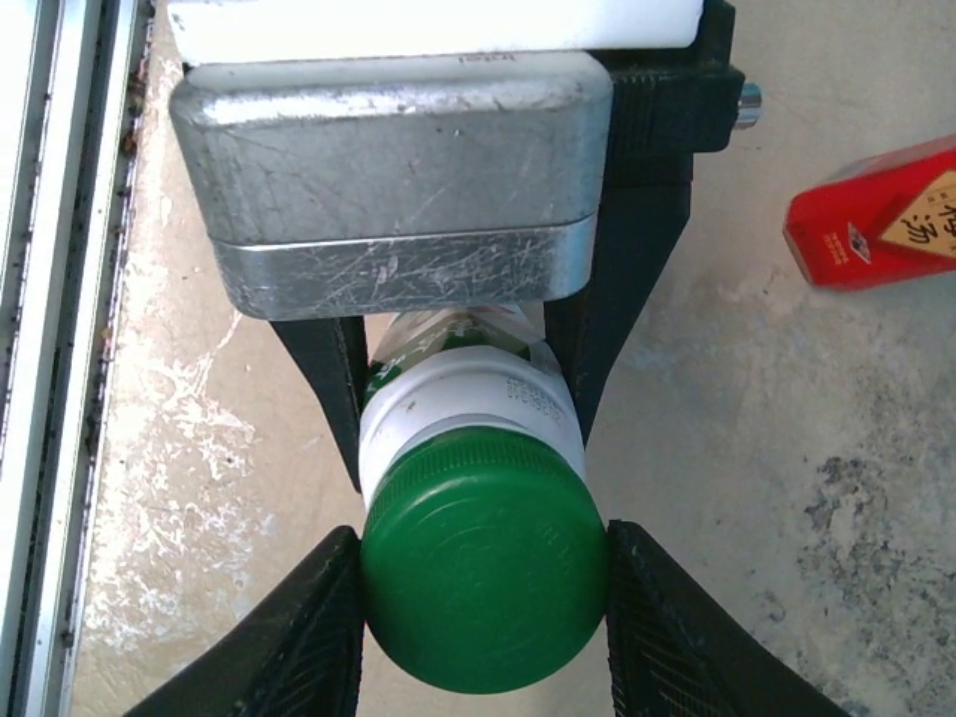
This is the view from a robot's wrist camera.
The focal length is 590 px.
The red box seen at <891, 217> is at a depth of 267 mm.
